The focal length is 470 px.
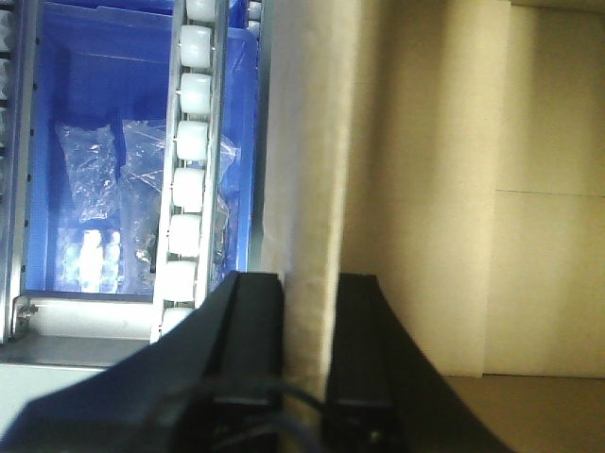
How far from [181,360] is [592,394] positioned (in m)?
0.338

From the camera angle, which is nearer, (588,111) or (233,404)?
(233,404)

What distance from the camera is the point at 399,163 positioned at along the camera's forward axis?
329mm

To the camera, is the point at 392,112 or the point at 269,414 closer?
the point at 269,414

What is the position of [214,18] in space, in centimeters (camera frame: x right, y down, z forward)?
(-6.2, -15.0, 37.5)

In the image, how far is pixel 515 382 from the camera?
33.2cm

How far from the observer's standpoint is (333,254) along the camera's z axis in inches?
3.30

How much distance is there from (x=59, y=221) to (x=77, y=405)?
0.856 m

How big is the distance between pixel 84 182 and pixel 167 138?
55.1cm

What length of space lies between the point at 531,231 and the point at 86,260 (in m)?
0.736

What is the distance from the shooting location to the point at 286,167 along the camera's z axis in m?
0.095

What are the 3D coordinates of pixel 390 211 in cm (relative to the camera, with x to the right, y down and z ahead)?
(7.0, 0.5, 32.9)

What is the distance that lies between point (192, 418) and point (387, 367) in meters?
0.035

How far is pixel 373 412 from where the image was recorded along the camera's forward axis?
0.072 metres

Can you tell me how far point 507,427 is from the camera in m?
0.275

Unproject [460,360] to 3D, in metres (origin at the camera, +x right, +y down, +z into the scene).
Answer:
(0.122, 0.112, 0.337)

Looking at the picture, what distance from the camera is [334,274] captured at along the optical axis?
0.086m

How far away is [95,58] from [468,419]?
2.937 feet

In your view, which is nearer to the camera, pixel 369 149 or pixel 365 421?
pixel 365 421

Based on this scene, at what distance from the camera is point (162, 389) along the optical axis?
6.9 centimetres

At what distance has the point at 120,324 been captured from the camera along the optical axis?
389mm
